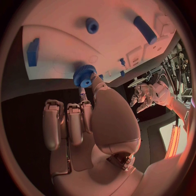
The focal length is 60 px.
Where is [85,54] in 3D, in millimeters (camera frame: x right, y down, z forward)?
(-23, -71, 99)

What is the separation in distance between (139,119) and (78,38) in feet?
11.319

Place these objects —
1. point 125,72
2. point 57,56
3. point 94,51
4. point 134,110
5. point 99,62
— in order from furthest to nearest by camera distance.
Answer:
point 134,110, point 125,72, point 99,62, point 94,51, point 57,56

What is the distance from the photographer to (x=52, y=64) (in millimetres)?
81

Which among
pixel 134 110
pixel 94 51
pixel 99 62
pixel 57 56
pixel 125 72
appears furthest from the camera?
pixel 134 110

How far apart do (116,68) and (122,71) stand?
71mm

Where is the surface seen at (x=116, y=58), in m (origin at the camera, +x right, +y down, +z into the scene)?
(0.059, -0.094, 0.140)

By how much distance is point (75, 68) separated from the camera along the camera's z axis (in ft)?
0.414

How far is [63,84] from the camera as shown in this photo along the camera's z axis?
18.1 cm

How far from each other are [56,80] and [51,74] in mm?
44

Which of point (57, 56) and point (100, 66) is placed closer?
point (57, 56)

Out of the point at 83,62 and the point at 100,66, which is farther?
the point at 100,66

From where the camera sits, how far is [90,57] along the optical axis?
0.361ft

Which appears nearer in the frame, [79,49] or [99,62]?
[79,49]

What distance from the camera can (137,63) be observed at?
19.4cm

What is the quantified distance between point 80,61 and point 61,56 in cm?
4.6

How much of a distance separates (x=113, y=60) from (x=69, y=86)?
0.182 metres

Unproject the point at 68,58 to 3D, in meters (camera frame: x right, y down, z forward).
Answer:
(-0.055, -0.062, 0.089)

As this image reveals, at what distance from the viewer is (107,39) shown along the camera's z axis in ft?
0.258

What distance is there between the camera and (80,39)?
66 millimetres

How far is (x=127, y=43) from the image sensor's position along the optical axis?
96mm

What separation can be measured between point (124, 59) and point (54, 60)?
194mm

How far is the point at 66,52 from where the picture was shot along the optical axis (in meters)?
0.076
